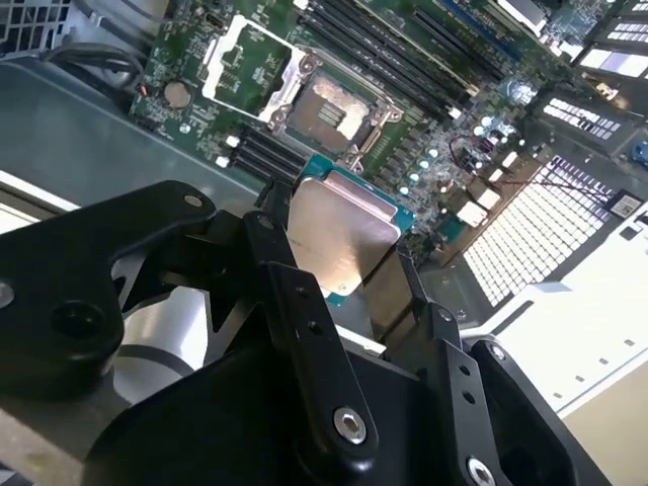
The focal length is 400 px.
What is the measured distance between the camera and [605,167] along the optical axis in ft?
0.866

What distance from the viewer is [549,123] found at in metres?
0.312

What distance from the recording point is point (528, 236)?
300 millimetres

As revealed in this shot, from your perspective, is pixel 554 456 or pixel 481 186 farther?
pixel 481 186

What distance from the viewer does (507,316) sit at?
0.277 metres

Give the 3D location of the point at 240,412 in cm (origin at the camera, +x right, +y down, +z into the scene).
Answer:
(-1.4, 2.8, 6.5)

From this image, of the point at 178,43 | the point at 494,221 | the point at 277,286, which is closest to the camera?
the point at 277,286

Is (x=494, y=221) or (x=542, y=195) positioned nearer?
(x=542, y=195)

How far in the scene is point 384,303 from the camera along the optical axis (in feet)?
0.458

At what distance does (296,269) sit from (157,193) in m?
0.040

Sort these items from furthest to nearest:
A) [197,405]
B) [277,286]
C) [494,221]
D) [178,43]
[494,221]
[178,43]
[277,286]
[197,405]

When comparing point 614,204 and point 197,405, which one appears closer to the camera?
point 197,405

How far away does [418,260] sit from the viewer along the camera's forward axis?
1.316 ft

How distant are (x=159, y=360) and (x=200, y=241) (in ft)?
1.056

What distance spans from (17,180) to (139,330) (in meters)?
0.213

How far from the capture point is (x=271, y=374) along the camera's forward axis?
75mm

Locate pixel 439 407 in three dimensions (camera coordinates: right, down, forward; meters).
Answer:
(0.023, 0.033, 0.080)

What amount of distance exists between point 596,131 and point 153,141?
13.11 inches

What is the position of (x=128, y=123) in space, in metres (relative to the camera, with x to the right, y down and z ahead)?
(-0.163, -0.099, 0.331)

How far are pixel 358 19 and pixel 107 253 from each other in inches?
11.32

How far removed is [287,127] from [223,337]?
27.2 centimetres

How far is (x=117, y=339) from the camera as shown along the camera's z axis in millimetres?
62

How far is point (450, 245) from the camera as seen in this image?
1.249 ft
